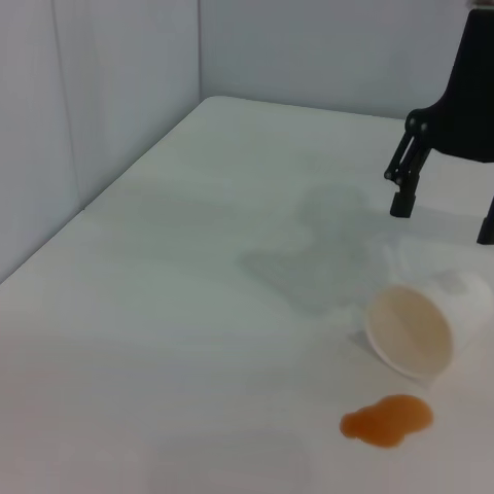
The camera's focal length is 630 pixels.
### I need the 3D location of the cup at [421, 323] in the camera's coordinate frame (x right, y up, z backward). What is it in metres?
(0.152, -0.055, -0.467)

### What translation vector, in metres, points from the camera to the stain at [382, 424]? Axes: x right, y up, z backward.
(0.115, -0.122, -0.439)

